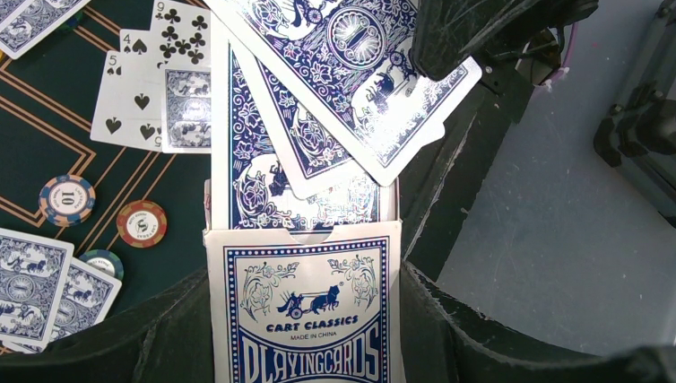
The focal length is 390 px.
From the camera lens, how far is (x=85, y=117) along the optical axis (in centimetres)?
34.5

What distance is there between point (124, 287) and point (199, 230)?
0.082m

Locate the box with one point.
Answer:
(305, 343)

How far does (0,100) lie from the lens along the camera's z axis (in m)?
0.325

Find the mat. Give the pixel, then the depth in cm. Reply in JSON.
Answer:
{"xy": [0, 137], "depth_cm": 32.1}

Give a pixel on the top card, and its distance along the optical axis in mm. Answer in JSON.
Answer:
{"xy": [341, 65], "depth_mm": 131}

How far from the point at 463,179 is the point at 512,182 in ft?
0.245

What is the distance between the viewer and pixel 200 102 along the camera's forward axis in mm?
381

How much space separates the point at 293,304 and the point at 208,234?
35 mm

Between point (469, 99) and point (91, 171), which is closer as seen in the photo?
point (91, 171)

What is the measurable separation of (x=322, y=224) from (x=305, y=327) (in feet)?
0.108

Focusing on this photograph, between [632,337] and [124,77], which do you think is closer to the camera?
[124,77]

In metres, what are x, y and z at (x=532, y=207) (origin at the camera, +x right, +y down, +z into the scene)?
(0.252, 0.021, 0.500)

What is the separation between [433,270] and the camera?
43.9 centimetres

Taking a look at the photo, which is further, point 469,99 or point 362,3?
point 469,99

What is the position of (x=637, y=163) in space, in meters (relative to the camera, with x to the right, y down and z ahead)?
(0.403, -0.037, 0.519)

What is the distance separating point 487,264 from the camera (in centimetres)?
46.6

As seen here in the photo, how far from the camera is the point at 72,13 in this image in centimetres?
33.6

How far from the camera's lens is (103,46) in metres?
0.358

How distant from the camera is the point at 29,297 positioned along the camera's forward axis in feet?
1.002
